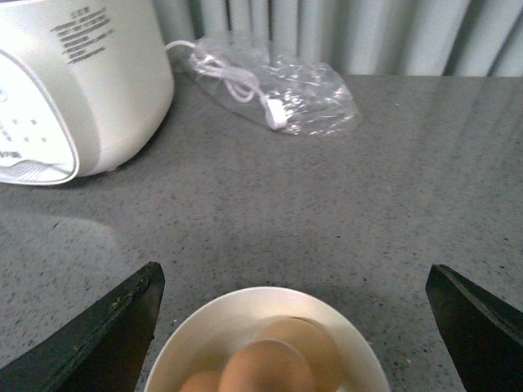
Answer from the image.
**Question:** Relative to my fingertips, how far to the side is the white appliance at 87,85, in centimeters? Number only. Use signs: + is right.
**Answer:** -14.9

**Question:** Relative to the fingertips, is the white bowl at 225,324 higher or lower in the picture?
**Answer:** Lower.

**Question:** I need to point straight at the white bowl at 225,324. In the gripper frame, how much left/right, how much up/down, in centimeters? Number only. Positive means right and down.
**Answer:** (-2.9, 8.9)

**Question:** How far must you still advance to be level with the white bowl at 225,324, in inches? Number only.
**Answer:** 2.1

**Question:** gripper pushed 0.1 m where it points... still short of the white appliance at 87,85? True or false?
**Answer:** True.

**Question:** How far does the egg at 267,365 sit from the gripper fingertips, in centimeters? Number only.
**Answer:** 5.3

